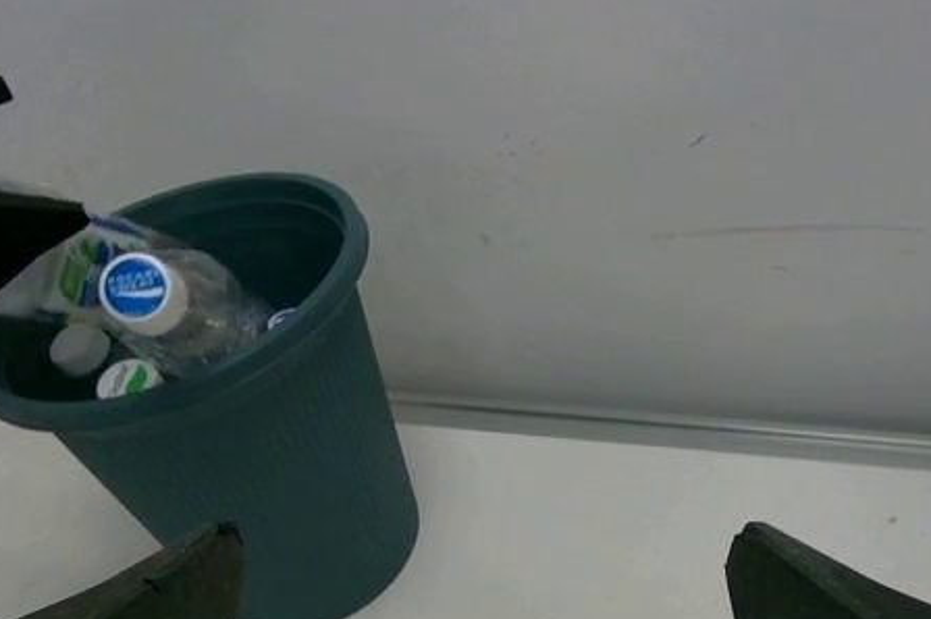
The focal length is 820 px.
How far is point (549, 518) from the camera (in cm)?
59.8
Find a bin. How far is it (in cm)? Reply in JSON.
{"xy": [279, 443], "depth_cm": 44.6}
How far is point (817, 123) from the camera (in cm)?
50.0
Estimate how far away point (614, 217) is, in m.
0.589
